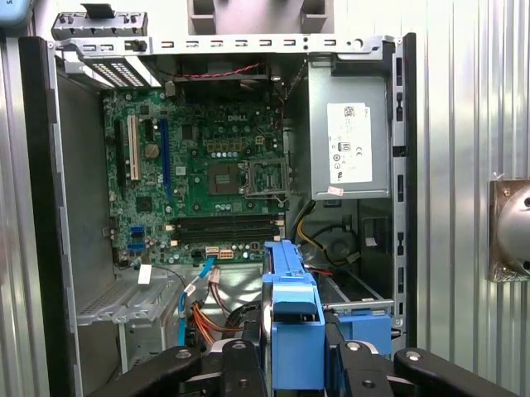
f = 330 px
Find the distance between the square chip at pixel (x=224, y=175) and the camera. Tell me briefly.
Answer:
The camera is separated from the square chip at pixel (x=224, y=175) by 454 mm.
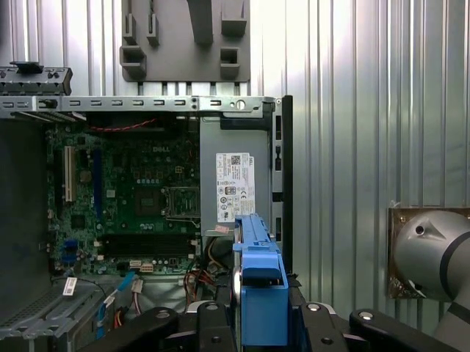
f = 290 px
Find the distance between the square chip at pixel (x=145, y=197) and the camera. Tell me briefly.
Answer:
The camera is separated from the square chip at pixel (x=145, y=197) by 460 mm.
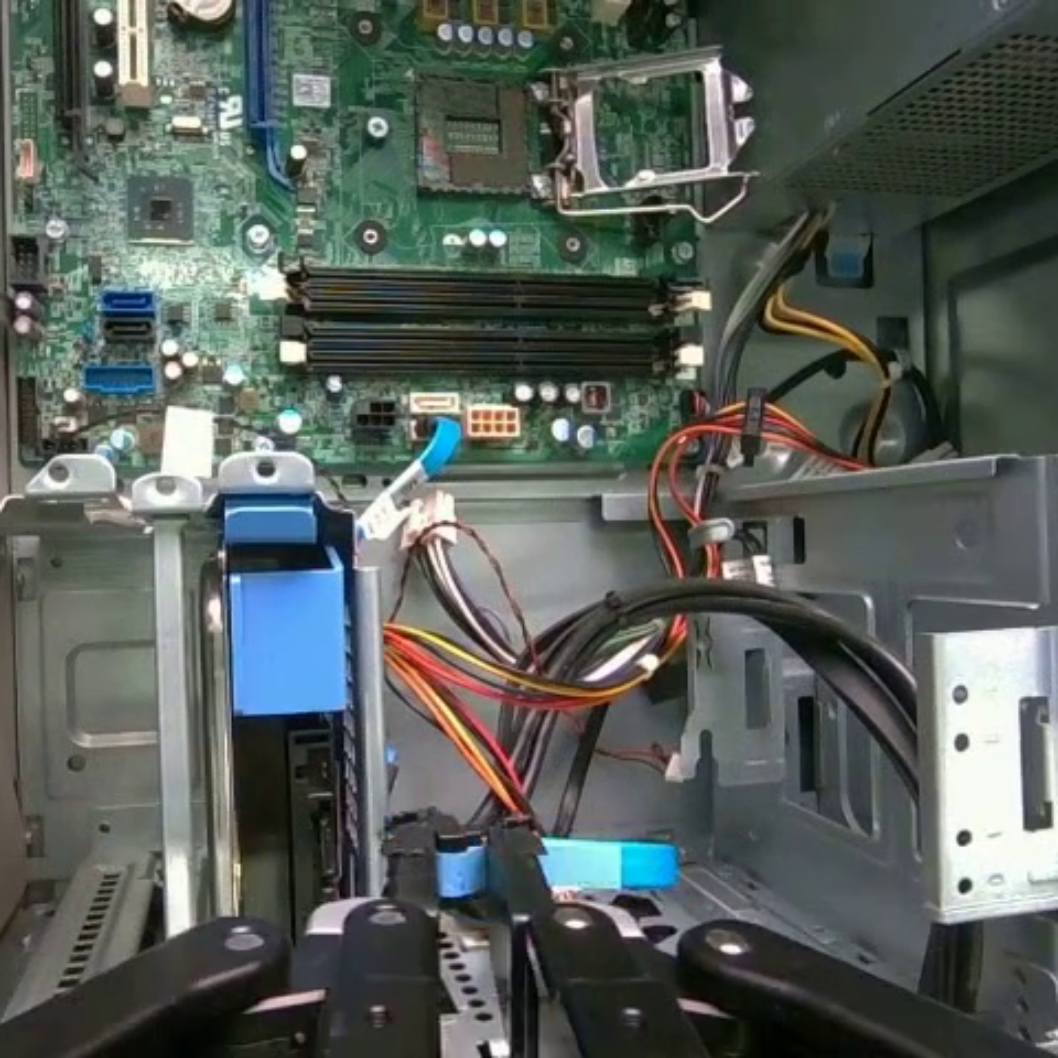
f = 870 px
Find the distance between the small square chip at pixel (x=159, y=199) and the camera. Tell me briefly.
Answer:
The camera is separated from the small square chip at pixel (x=159, y=199) by 295 mm.
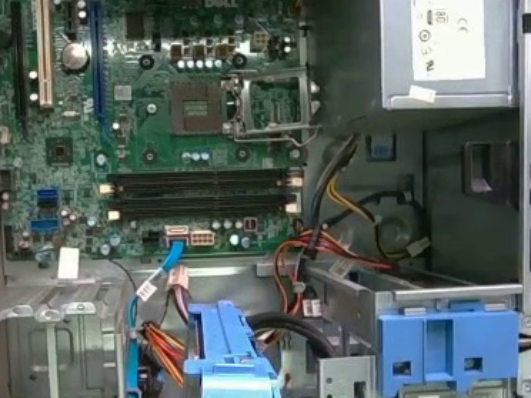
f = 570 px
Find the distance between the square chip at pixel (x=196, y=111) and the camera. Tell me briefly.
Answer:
The camera is separated from the square chip at pixel (x=196, y=111) by 452 mm.
